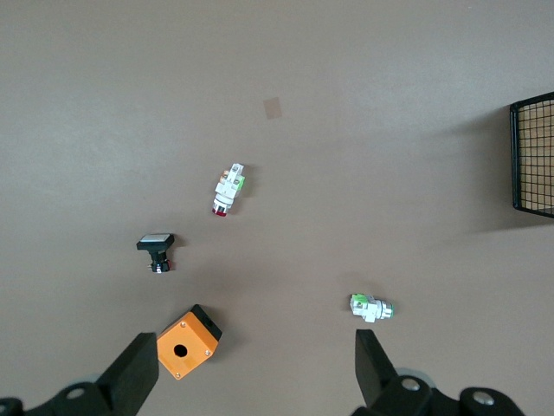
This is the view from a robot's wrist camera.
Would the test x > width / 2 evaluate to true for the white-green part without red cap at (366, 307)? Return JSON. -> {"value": "yes"}
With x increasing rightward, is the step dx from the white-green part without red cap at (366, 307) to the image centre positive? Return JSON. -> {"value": "no"}
